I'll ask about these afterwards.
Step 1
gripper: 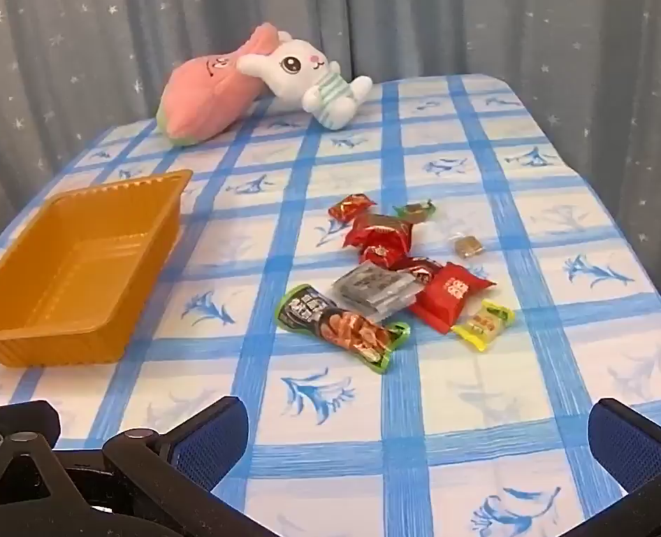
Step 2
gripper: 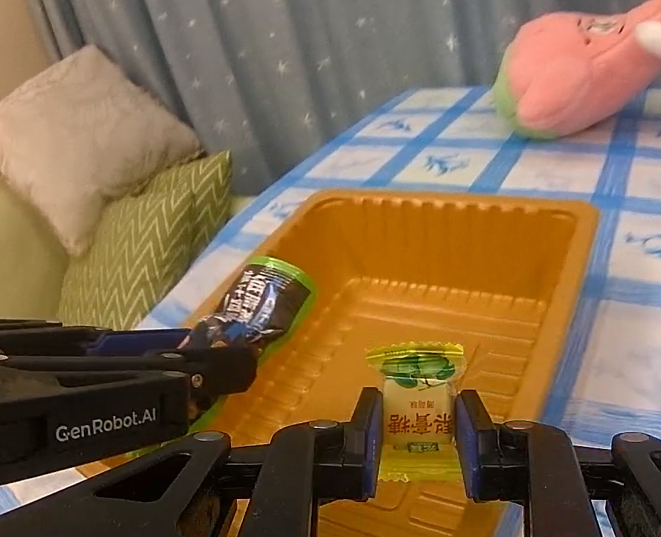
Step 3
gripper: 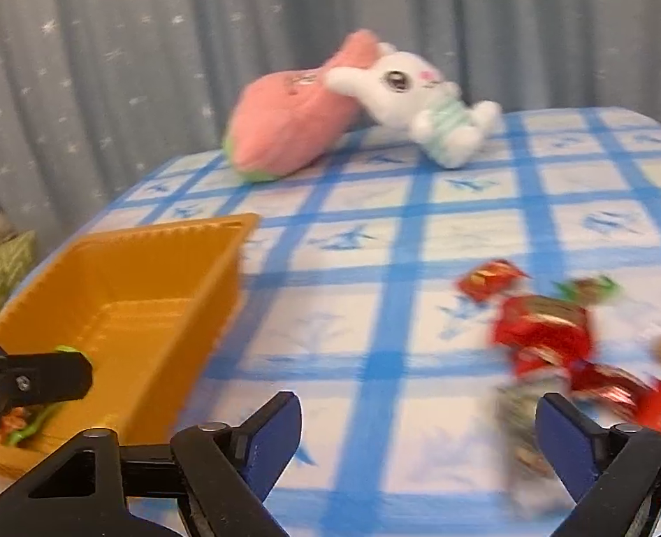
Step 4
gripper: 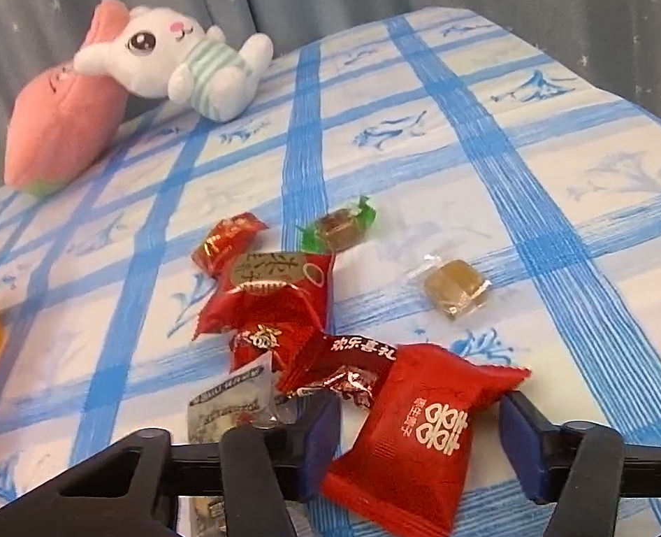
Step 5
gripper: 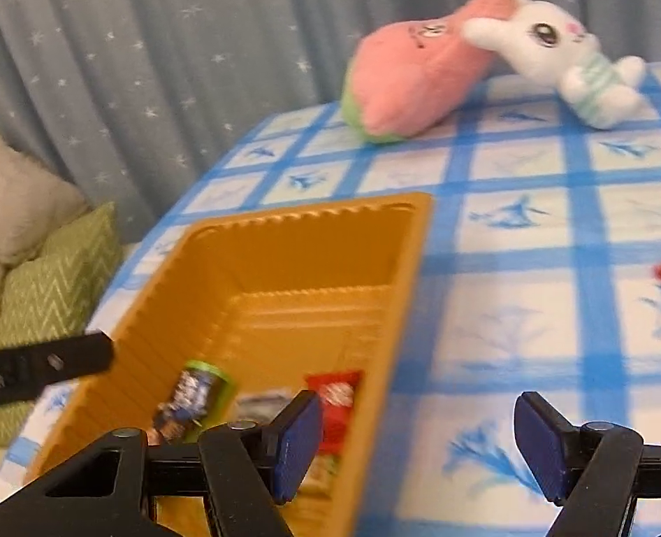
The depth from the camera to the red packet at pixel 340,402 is 29.3 centimetres.
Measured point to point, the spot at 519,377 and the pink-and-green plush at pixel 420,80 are 35.4 centimetres apart.
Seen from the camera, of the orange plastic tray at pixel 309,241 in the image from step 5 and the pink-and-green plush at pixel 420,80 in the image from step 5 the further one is the pink-and-green plush.
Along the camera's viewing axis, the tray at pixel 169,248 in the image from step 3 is 45.6 centimetres out.
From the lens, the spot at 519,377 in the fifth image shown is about 29.1 centimetres away.
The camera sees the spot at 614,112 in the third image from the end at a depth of 68.2 centimetres.
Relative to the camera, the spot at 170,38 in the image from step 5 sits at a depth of 87.6 centimetres.
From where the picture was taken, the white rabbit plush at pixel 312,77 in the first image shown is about 72.9 centimetres away.
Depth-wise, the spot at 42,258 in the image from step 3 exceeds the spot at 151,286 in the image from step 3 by 73.9 centimetres.
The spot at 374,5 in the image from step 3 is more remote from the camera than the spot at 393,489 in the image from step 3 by 46.1 centimetres.
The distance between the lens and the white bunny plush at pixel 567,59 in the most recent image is 45.3 centimetres.
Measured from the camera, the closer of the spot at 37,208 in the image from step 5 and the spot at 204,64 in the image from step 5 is the spot at 204,64 in the image from step 5.
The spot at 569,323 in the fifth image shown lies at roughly 31.0 centimetres from the camera.
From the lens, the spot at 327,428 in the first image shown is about 35.3 centimetres away.
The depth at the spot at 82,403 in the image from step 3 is 37.2 centimetres.
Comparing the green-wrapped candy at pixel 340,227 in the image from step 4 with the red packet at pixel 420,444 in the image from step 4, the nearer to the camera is the red packet.
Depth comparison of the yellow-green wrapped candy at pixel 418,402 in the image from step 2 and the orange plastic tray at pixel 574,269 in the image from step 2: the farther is the orange plastic tray.
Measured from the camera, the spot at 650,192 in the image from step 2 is 38.7 centimetres away.
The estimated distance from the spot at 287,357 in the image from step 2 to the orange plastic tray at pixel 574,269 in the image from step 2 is 19.8 centimetres.
